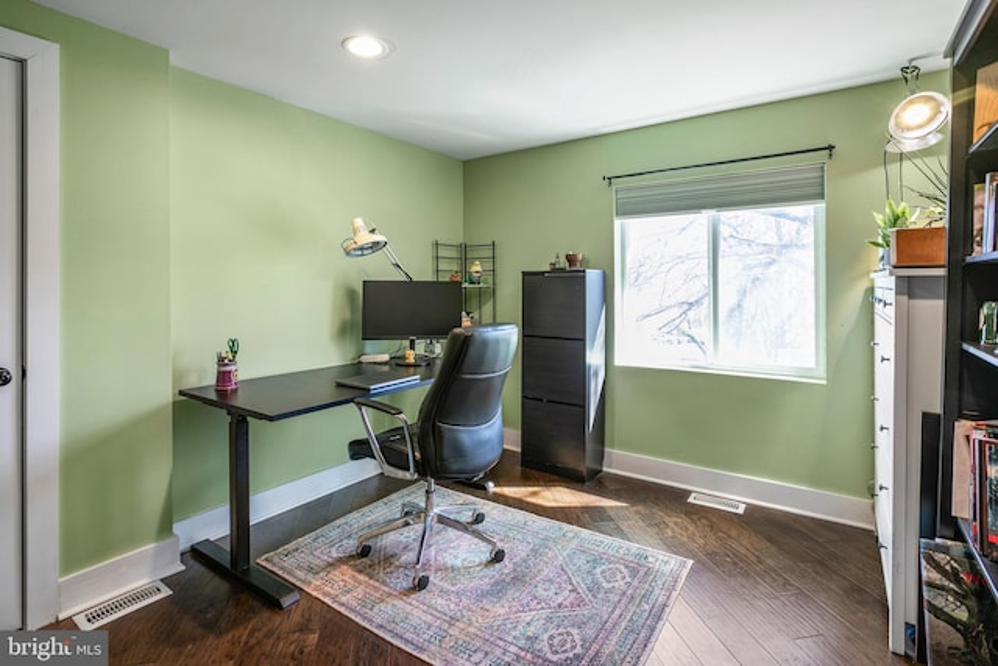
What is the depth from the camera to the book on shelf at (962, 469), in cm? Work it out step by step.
Edges: (964, 419), (960, 518)
Real size across the view ≈ 28.2 cm
Size in the image = √((964 - 960)² + (518 - 419)²) = 99 px
Focal length ≈ 500 px
Depth = focal length × real size / size in the image = 500 × 28.2 / 99 = 142.4 cm
